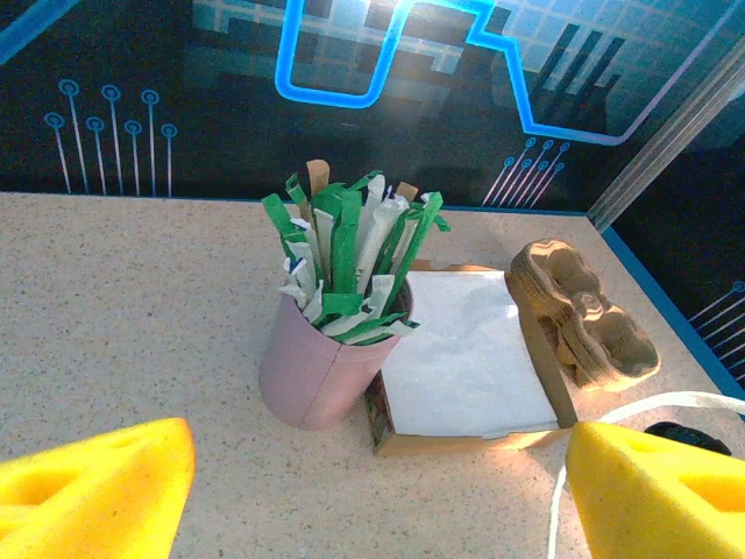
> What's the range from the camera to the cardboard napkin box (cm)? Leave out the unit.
41.1
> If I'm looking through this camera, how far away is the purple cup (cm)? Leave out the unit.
36.4
